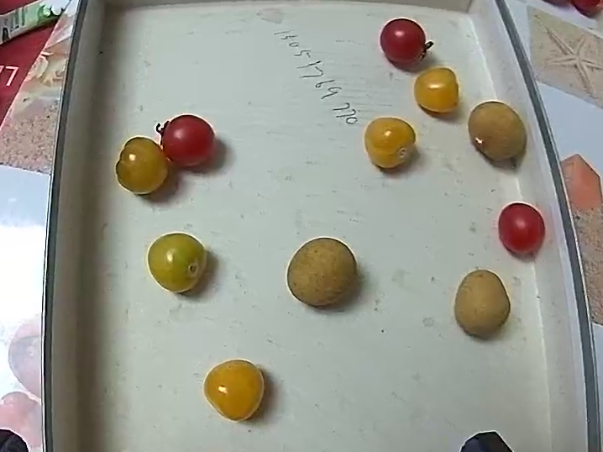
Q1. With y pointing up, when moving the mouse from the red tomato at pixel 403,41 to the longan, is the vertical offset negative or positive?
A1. negative

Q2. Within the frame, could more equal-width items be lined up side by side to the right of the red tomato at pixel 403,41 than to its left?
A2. no

